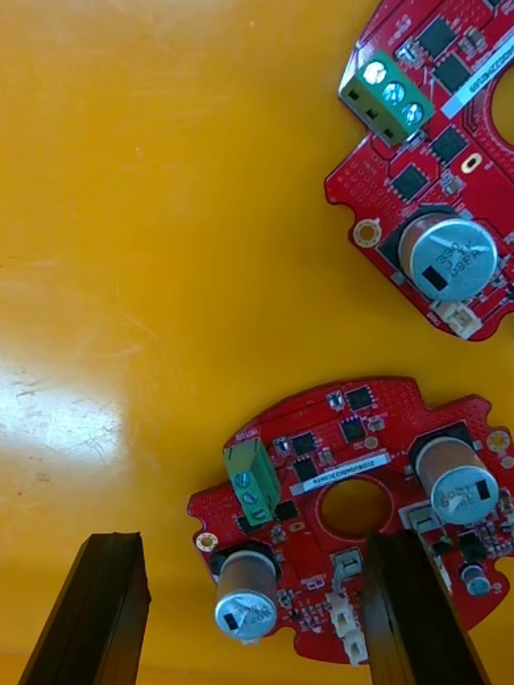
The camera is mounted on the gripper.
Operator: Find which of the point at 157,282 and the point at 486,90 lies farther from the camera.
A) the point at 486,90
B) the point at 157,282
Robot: B) the point at 157,282
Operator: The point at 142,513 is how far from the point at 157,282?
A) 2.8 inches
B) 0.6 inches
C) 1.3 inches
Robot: A) 2.8 inches
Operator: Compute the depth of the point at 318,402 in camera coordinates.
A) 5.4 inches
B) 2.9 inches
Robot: A) 5.4 inches
